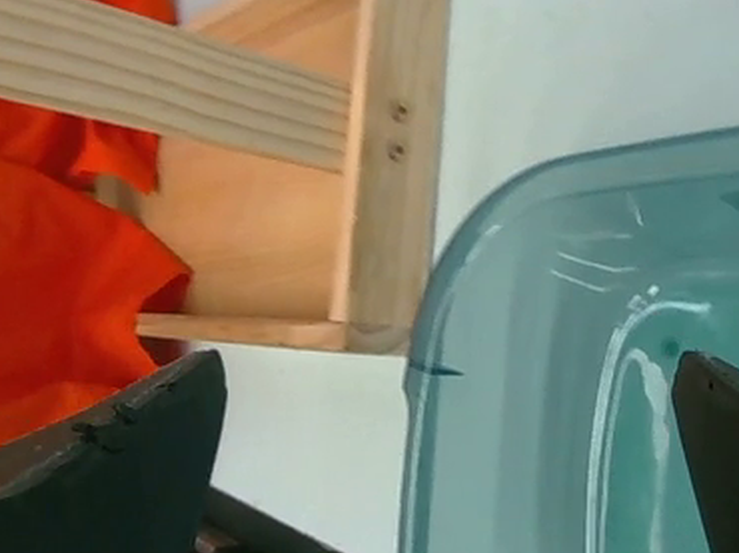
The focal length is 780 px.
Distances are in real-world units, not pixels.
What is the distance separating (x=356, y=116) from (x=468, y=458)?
189mm

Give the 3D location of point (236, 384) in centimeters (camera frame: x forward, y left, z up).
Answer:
(59.8, 9.8, -8.0)

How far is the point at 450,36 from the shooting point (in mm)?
435

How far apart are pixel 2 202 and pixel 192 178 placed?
15.3 cm

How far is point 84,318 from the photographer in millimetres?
683

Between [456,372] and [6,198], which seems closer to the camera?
[456,372]

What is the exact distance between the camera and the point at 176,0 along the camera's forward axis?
777 mm

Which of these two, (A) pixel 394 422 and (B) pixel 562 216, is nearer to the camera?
(B) pixel 562 216

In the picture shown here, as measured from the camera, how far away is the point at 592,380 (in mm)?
324

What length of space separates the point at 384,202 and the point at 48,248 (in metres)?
0.41

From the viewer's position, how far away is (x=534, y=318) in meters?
0.30

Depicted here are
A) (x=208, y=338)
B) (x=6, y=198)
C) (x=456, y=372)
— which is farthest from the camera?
(x=6, y=198)

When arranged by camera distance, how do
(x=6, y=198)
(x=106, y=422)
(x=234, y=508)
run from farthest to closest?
(x=6, y=198), (x=234, y=508), (x=106, y=422)

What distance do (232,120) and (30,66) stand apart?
88 millimetres

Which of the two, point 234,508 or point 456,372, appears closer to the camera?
point 456,372

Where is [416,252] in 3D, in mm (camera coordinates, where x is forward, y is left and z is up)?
(419, -26, 13)

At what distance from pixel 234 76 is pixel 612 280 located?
20.0cm

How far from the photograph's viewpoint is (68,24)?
33.2 centimetres

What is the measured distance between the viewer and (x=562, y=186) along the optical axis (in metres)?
0.25

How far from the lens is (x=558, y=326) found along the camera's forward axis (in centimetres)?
31.3

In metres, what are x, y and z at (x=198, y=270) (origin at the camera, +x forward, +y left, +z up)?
(0.653, 0.137, 0.005)

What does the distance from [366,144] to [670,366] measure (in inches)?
7.44

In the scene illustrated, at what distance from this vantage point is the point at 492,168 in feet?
1.30
